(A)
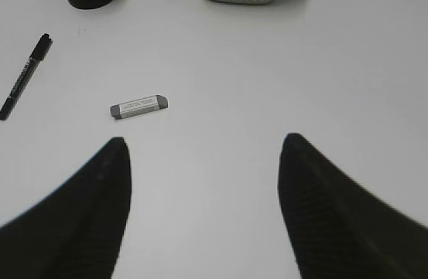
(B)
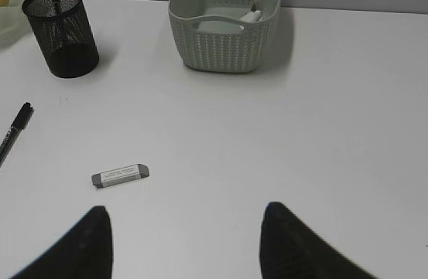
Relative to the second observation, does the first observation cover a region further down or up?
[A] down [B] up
A
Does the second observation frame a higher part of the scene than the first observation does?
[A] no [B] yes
B
